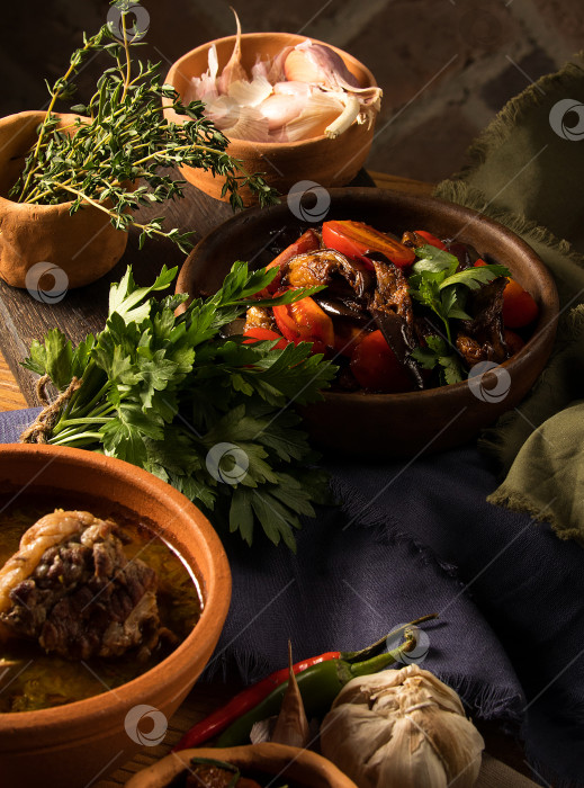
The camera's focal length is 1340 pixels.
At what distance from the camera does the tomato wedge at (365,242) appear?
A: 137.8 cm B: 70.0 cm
B
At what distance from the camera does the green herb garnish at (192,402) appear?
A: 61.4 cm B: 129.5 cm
A
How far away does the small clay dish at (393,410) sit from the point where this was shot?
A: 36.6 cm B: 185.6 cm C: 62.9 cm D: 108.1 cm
C
